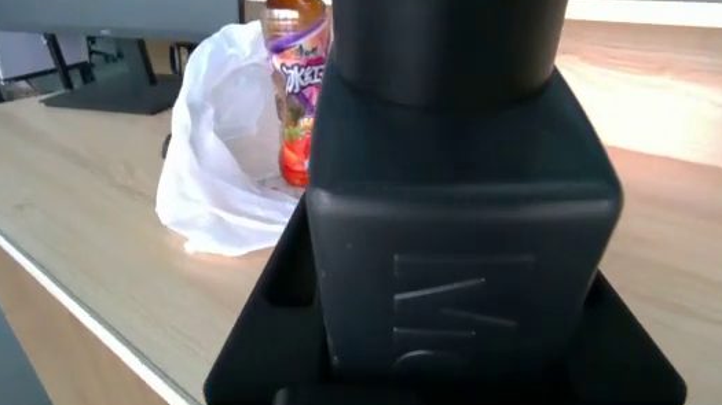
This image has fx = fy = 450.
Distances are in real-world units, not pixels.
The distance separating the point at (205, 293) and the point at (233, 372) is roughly 29.6cm.
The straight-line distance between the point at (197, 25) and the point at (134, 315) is 51.6cm.
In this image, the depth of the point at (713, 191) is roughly 42.5cm.
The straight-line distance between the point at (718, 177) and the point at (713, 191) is 3.6cm.
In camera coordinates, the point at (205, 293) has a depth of 34.8cm.
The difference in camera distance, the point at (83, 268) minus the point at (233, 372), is 32.3cm.
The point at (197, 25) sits 69.9cm from the camera.
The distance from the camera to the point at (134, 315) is 33.7cm.
